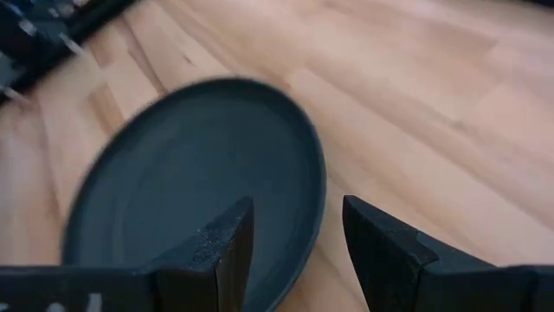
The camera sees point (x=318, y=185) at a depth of 167 mm.
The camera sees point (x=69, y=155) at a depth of 295 mm.
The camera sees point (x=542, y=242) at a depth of 136 mm.
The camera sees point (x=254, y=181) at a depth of 200 mm.
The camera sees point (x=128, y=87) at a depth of 319 mm.
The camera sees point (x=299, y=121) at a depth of 195 mm.
